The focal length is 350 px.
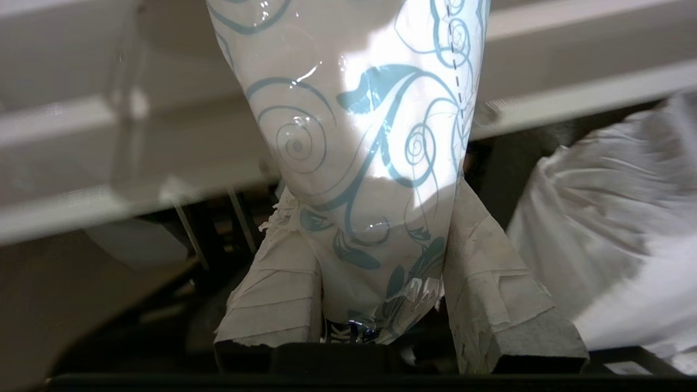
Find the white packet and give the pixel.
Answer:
(359,136)

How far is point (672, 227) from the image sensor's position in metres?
0.52
